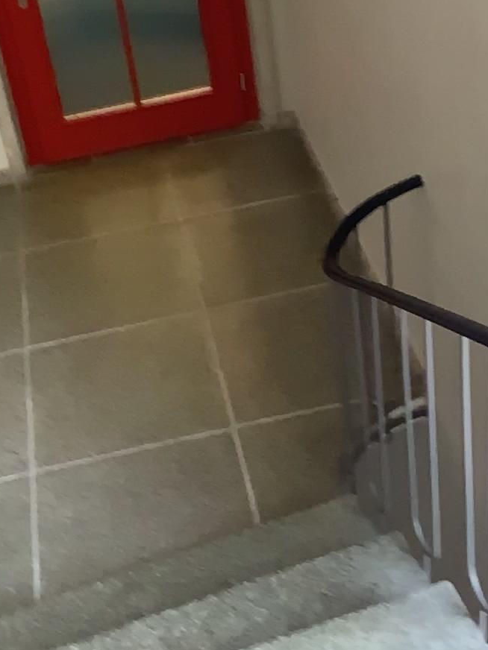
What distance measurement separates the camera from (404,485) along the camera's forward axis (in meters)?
3.61

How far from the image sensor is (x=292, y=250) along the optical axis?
499 cm

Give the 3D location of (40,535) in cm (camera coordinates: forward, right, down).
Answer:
(398, -67, 69)

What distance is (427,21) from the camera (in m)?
3.23

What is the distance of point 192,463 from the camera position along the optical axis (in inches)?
165

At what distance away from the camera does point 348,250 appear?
4485 mm

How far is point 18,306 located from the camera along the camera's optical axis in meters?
4.97

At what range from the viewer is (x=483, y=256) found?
3.20 m

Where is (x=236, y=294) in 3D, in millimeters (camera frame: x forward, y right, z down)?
(4833, -29, -122)

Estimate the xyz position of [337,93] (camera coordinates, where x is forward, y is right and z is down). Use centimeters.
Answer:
(449, 36, -88)

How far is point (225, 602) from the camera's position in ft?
11.0

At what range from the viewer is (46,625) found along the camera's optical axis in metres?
3.54
